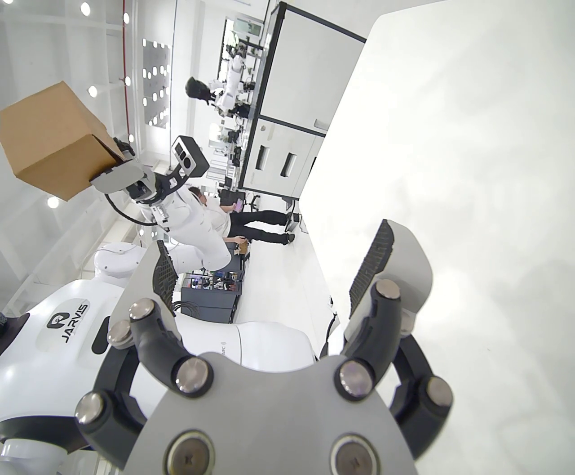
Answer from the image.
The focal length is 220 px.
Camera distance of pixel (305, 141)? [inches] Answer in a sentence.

Pixel (305, 141) sits about 38.7 inches away.

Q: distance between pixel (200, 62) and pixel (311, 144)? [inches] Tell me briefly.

Straight line: 254.1 inches.

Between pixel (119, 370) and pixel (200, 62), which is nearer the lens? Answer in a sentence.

It looks like pixel (119, 370) is nearer.

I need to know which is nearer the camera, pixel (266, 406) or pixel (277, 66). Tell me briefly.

Closer: pixel (266, 406)

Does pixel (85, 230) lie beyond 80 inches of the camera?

yep

